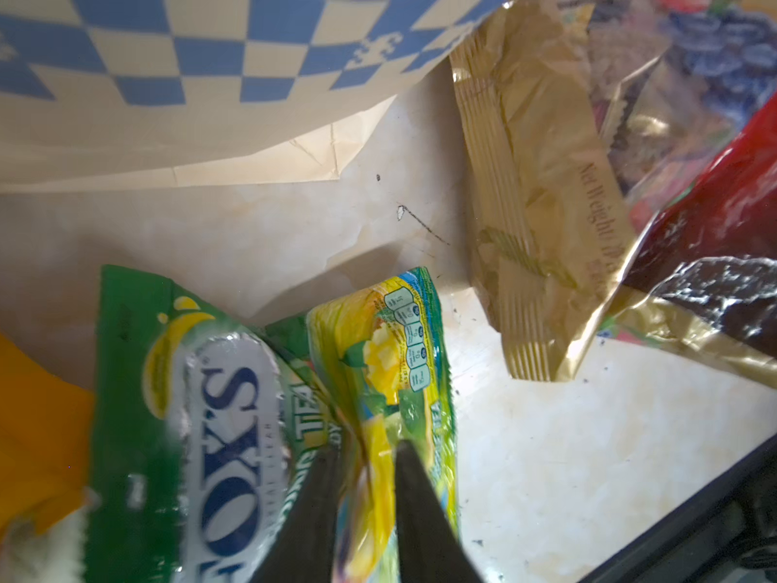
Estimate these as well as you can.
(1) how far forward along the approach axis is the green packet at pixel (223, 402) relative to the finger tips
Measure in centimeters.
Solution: 1.3 cm
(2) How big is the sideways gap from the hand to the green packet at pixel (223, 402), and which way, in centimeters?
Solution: 4.4 cm to the left
